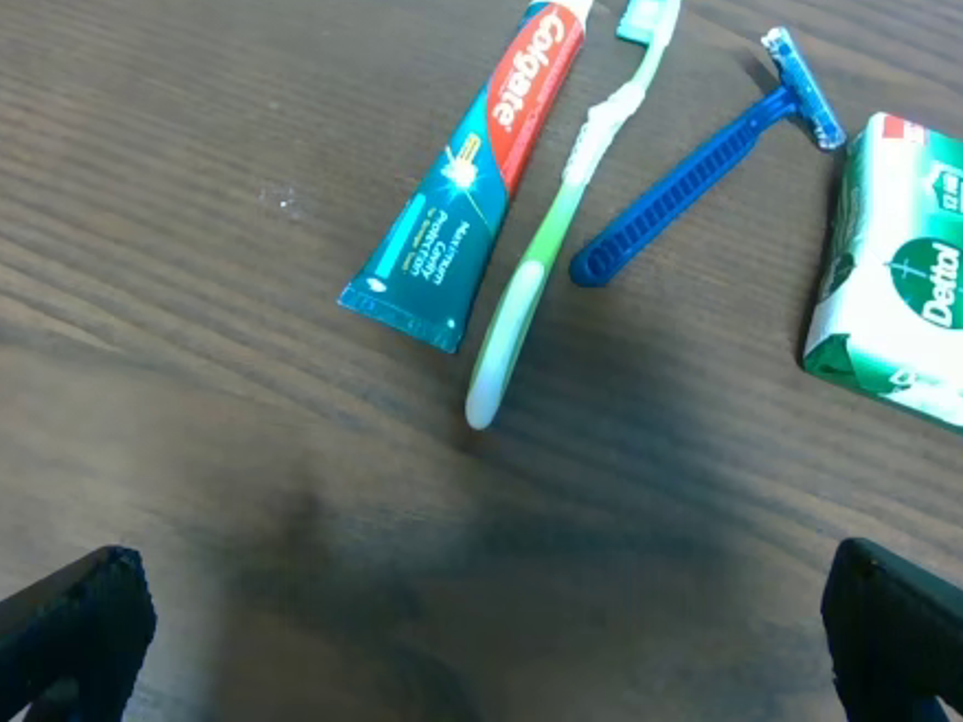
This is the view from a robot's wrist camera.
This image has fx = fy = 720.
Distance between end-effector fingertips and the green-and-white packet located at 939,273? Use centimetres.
16.4 centimetres

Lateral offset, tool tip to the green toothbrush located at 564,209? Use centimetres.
right 2.9 centimetres

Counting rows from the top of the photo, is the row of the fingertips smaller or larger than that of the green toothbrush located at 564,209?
larger

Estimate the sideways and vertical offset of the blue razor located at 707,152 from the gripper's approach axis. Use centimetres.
right 7.7 centimetres, up 2.2 centimetres

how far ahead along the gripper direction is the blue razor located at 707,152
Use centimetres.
15.9 centimetres

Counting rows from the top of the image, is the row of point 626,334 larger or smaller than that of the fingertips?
smaller

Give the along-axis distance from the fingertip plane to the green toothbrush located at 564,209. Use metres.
0.140 metres

